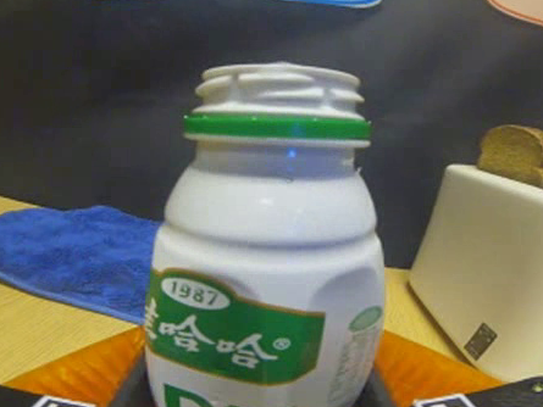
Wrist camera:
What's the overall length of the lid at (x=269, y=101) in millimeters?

The maximum extent of the lid at (x=269, y=101) is roughly 36 mm.

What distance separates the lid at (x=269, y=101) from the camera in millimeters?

From the viewpoint of this photo, the lid at (x=269, y=101) is 85 mm away.

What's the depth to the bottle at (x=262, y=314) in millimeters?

The bottle at (x=262, y=314) sits 81 mm from the camera.

